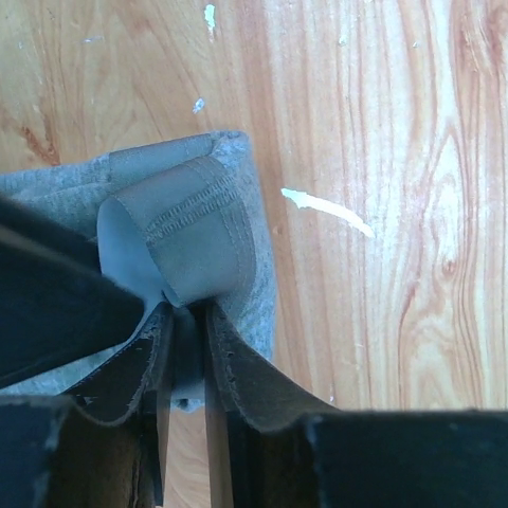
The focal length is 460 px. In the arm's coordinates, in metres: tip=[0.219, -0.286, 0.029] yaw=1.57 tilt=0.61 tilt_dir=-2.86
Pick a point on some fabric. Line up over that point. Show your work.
Fabric: pixel (162, 198)
Spot straight below the gripper: (201, 290)
Gap right in the picture ≈ -0.006 m
Gap up in the picture ≈ 0.039 m
Picture right, in the arm's axes = (cos(yaw), sin(yaw)) = (cos(1.57), sin(1.57)) = (0.001, 1.000)
Picture up, in the arm's axes = (-sin(yaw), cos(yaw)) = (-1.000, 0.001)
Move = gap right × picture right + gap up × picture up = -0.006 × (0.001, 1.000) + 0.039 × (-1.000, 0.001) = (-0.039, -0.006) m
New position = tip + move = (0.219, -0.286) + (-0.039, -0.006) = (0.180, -0.292) m
Length of the move = √((-0.039)² + (-0.006)²) = 0.039 m
Lined up before moving (within 0.02 m)? 0.039 ≥ 0.02, so no
